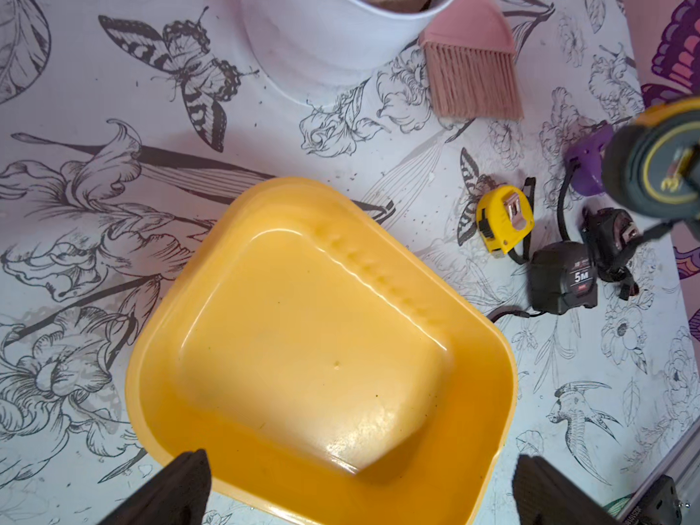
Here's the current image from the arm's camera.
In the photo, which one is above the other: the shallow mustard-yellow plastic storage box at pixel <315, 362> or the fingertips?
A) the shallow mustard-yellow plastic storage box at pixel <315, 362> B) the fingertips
A) the shallow mustard-yellow plastic storage box at pixel <315, 362>
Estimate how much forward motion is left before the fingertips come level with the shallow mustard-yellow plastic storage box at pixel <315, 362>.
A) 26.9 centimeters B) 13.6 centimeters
B) 13.6 centimeters
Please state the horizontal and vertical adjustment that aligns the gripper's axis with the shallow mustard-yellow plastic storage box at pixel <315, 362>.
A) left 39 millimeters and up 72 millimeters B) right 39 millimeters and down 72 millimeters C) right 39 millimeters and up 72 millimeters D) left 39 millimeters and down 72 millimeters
D) left 39 millimeters and down 72 millimeters
